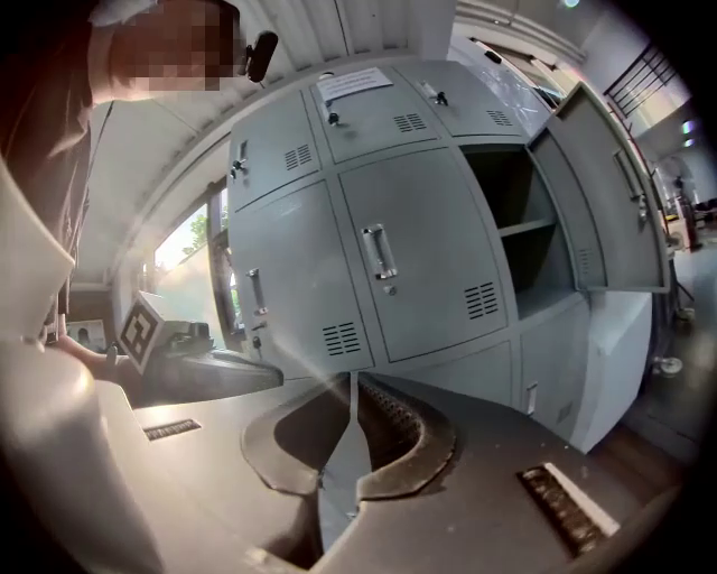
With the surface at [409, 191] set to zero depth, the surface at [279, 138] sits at 0.052m.
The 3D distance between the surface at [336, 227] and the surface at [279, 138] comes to 0.340m.
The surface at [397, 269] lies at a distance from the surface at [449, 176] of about 0.229m.
